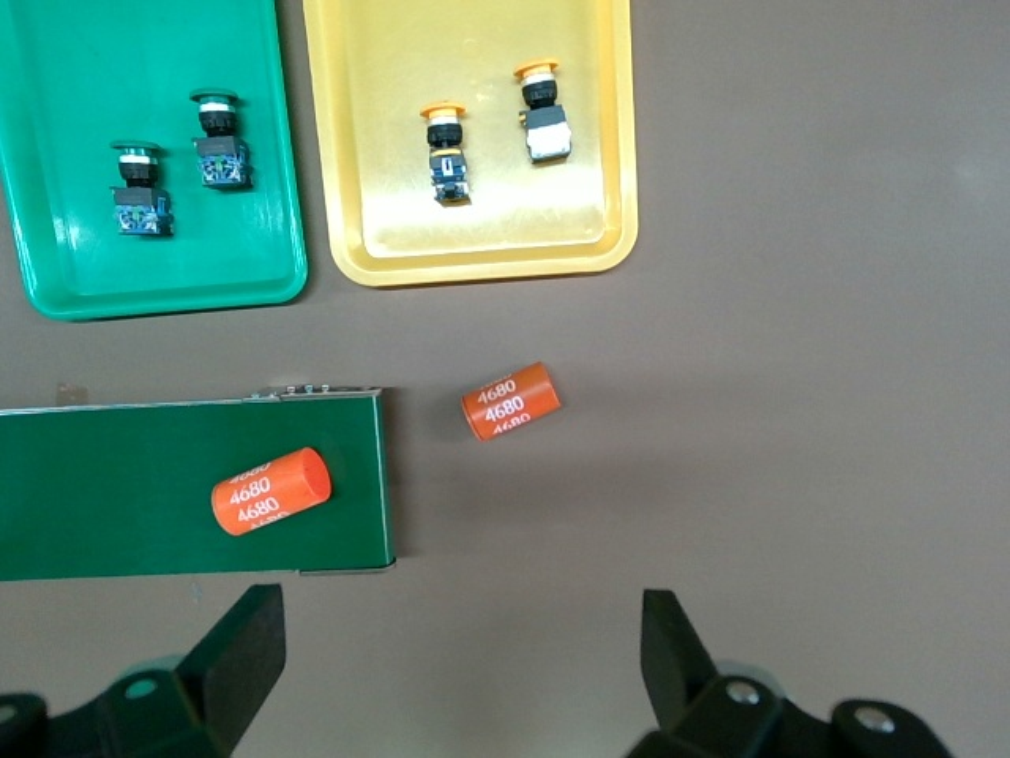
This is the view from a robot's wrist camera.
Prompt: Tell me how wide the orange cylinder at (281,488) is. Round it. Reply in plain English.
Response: In reality, the orange cylinder at (281,488) is 5 cm wide.

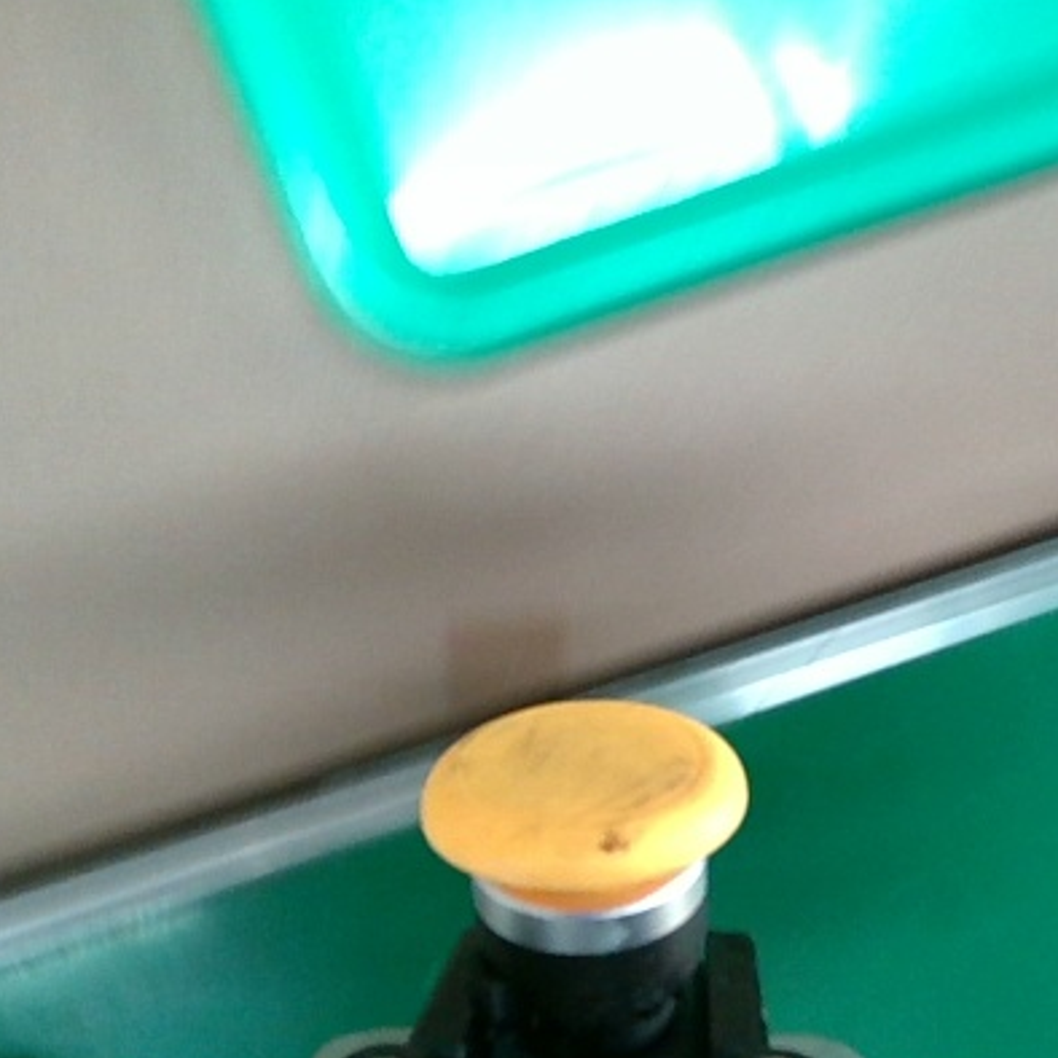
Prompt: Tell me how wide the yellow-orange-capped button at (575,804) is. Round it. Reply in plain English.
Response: In reality, the yellow-orange-capped button at (575,804) is 4 cm wide.

